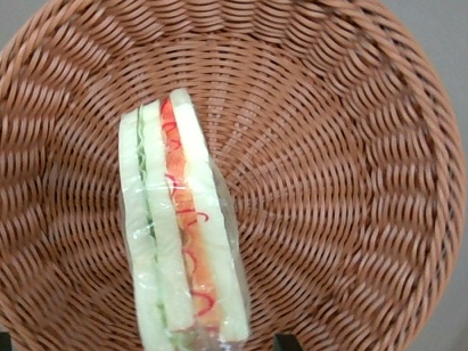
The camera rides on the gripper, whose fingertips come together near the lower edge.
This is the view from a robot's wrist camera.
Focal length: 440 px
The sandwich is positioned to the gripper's right.
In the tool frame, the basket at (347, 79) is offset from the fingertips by 11.4 cm to the right, 10.6 cm up and 11.8 cm forward.
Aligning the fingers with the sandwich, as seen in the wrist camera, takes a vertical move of 2.6 cm up.
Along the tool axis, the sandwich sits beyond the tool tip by 5.6 cm.
